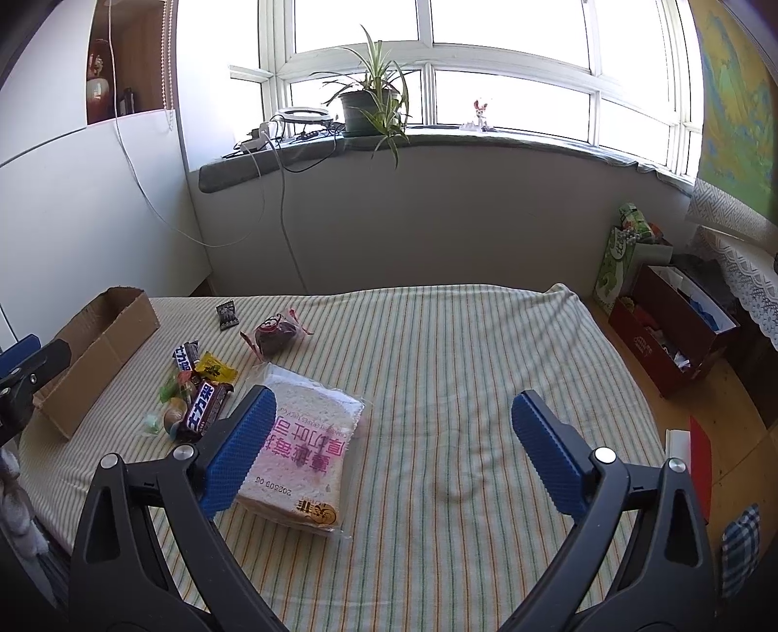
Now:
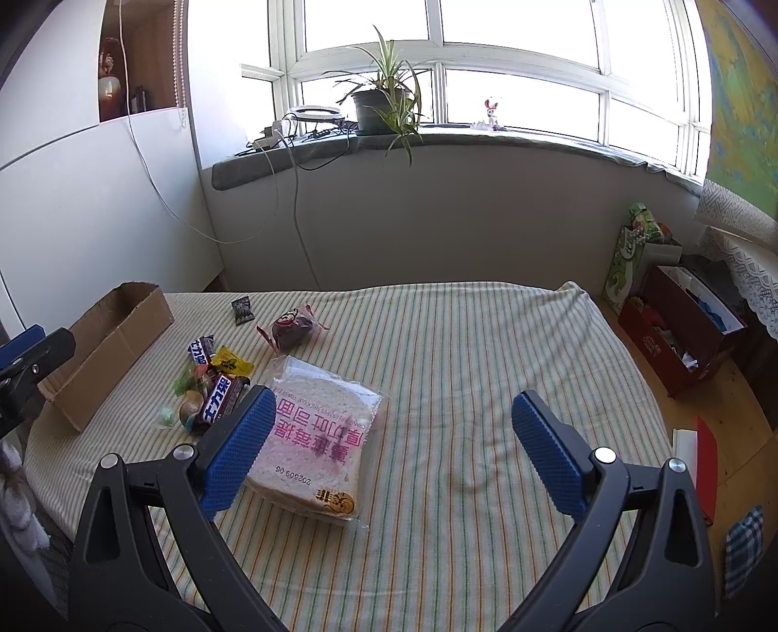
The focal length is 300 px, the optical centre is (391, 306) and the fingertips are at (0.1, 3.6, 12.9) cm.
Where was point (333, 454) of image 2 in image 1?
[314, 464]
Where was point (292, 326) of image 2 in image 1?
[276, 332]
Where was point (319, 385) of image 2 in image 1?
[300, 393]
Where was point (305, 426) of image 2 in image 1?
[285, 435]
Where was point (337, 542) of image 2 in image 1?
[321, 552]
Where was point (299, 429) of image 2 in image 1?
[279, 439]
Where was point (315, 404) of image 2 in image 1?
[296, 413]
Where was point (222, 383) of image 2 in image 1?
[205, 390]
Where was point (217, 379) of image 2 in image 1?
[201, 386]
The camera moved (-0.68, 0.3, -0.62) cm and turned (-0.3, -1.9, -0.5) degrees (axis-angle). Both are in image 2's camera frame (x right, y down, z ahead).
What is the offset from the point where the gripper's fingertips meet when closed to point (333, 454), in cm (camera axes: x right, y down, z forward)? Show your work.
Same point in image 1: (314, 464)
Lens distortion: too large to triangulate
Depth by eye ≈ 17.9 cm
Right of the camera ≈ -3.9 cm
Down from the camera ≈ 9.8 cm
From the fingertips = (right, down, depth) - fingertips = (-3.9, 9.8, 17.9) - (0.1, 3.6, 12.9) = (-4.0, 6.2, 5.0) cm
Between the fingers? no
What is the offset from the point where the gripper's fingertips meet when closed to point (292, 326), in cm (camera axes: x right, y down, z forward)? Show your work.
Same point in image 1: (276, 332)
Lens distortion: small
With the camera's turn undone = (276, 332) rotated by (0.3, 1.9, 0.5) degrees = (287, 329)
Shift in x = 287 - 292 = -5 px, too small to triangulate
Depth by eye ≈ 31.7 cm
Right of the camera ≈ -10.9 cm
Down from the camera ≈ 2.1 cm
From the fingertips = (right, down, depth) - fingertips = (-10.9, 2.1, 31.7) - (0.1, 3.6, 12.9) = (-11.0, -1.5, 18.8) cm
Between the fingers? no
